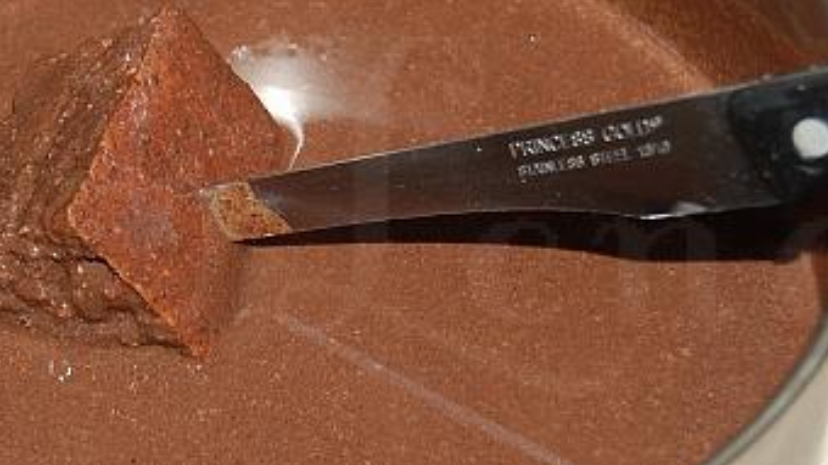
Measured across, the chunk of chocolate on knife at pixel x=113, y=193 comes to 0.056 m.
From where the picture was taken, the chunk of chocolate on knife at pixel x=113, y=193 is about 0.464 m away.
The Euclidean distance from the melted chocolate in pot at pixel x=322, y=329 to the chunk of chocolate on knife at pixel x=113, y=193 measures 0.043 m.
